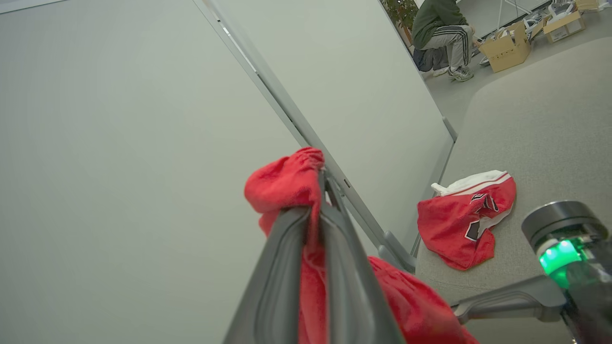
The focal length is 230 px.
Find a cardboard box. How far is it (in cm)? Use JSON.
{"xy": [506, 48], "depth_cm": 194.8}
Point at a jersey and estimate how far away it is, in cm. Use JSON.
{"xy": [464, 224], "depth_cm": 44.8}
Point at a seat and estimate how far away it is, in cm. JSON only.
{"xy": [540, 119], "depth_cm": 61.7}
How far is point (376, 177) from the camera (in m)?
0.84
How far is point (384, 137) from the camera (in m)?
0.92
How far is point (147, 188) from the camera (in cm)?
43.3
